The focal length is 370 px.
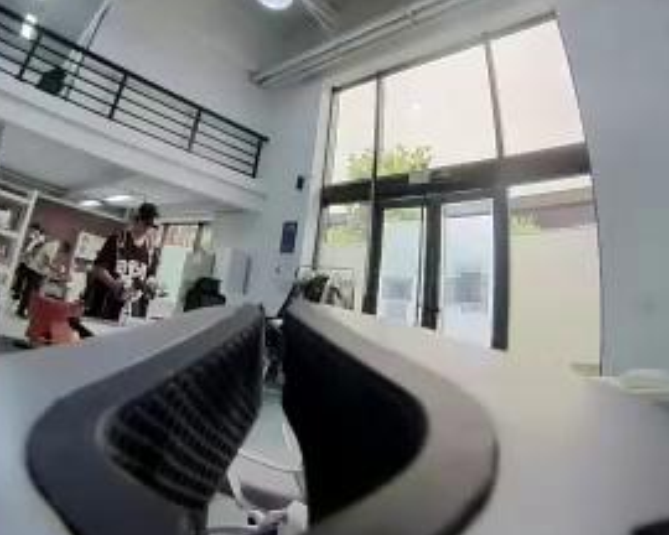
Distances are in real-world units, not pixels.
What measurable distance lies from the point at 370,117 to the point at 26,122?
4.765 metres

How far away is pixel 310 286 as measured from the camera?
501.7 cm

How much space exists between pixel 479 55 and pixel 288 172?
3343 mm

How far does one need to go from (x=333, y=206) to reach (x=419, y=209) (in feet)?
4.544

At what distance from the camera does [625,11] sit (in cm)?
286.4

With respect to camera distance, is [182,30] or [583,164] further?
[182,30]

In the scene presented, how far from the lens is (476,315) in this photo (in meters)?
4.238

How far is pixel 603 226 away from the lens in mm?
3253

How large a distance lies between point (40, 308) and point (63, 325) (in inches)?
13.66

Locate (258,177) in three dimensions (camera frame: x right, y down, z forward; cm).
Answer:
(-130.3, -152.0, 628.1)

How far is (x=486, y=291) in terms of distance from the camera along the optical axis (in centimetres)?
418.0

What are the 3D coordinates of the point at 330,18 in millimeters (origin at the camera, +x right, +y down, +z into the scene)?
(32, -3851, 4983)

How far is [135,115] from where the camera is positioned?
4.600 metres

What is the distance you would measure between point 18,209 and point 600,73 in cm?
697.0

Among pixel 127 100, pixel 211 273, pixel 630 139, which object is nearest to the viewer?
pixel 630 139

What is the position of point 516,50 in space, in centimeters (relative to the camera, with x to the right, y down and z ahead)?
(236.8, -247.6, 390.6)

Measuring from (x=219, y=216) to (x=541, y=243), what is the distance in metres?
5.371

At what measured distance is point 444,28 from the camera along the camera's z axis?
4.186 m

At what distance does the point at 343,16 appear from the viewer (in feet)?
16.739

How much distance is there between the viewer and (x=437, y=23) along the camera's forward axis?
4227mm

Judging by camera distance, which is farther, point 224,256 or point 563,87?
point 224,256

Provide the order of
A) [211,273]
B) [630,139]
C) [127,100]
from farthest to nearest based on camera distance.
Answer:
[211,273] > [127,100] > [630,139]
